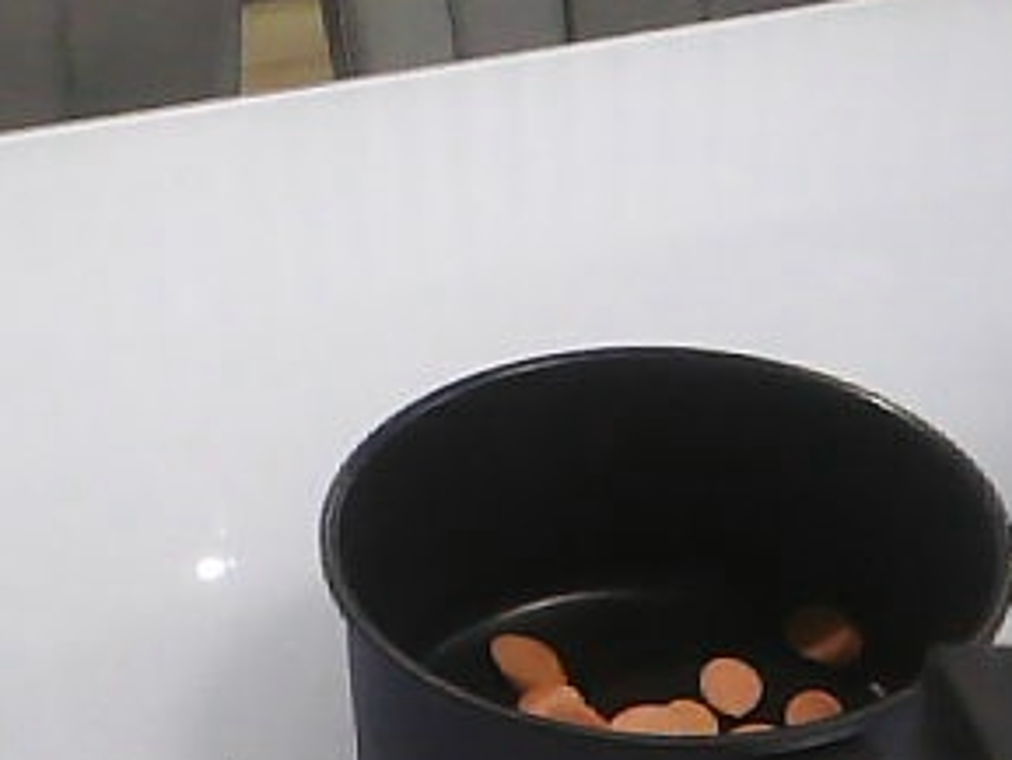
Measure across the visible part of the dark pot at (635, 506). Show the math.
Real size ≈ 14.5 cm
Opposite edges: (324, 516), (881, 754)
Apparent size = sqrt((881 - 324)^2 + (754 - 516)^2) = 606 px
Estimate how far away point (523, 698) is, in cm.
48.9
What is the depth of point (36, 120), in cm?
129.9
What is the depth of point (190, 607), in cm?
54.6
